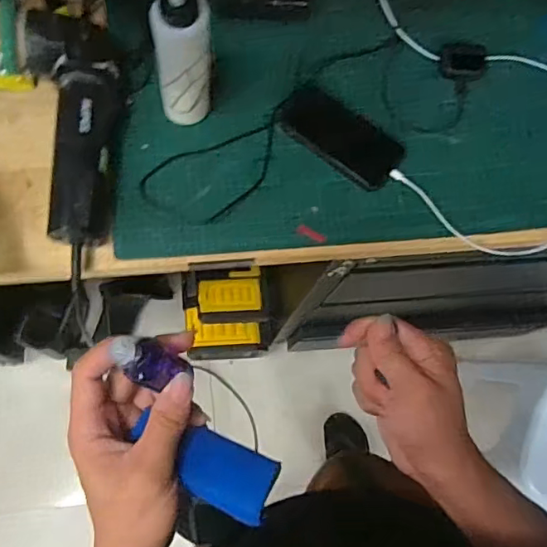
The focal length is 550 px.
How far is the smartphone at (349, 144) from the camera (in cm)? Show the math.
Edge pixels: (287, 98), (392, 172)
Actual span parallel to the image plane ≈ 16.2 cm
Span in the image = √((392 − 287)² + (172 − 98)²) = 128 px
Distance = focal length × actual span / span in the image = 550 × 16.2 / 128 = 69.6 cm
